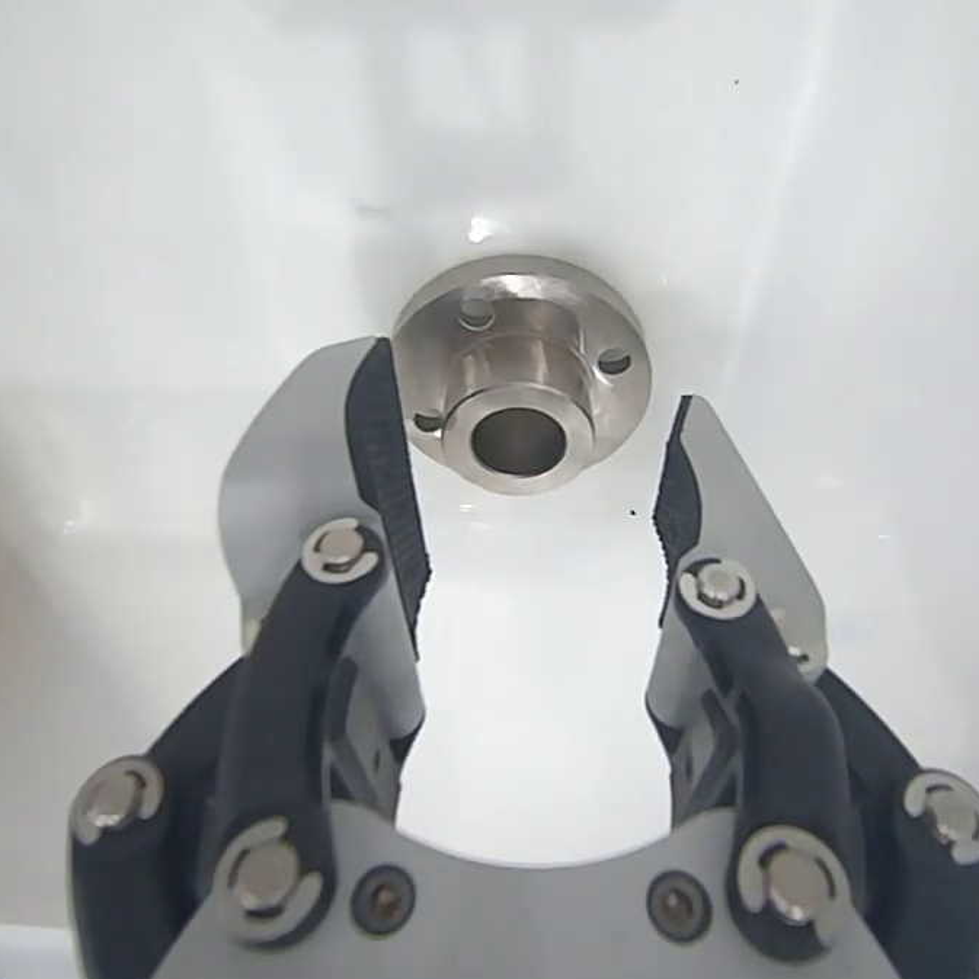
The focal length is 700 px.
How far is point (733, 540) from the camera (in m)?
0.097
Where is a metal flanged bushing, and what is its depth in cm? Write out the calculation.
Position in the image: (524, 367)
Opposite edges: (494, 258), (551, 487)
Size in the image = √((551 - 494)² + (487 - 258)²) = 236 px
Physical size ≈ 4.7 cm
Distance from the camera = focal length × physical size / size in the image = 700 × 4.7 / 236 = 13.9 cm
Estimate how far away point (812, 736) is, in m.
0.071
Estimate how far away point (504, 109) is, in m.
0.117
